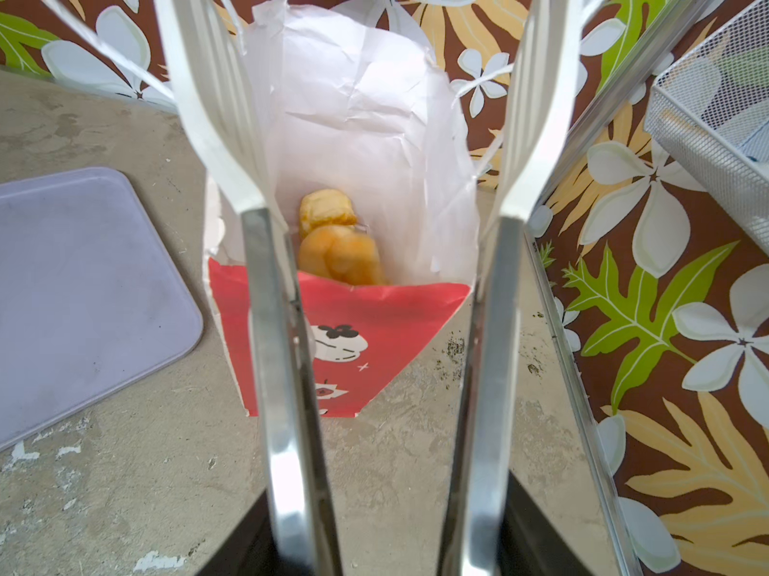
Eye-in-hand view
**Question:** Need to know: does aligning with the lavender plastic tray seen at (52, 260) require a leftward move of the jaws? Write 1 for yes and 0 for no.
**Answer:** 1

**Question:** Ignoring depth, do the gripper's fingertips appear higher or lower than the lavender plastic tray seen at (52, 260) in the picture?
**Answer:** lower

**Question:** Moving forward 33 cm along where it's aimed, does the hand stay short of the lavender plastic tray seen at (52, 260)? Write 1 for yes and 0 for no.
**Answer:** 0

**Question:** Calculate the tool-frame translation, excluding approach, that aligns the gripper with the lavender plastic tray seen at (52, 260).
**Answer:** 35.9 cm left, 4.0 cm down

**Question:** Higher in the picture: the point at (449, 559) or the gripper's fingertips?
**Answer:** the gripper's fingertips

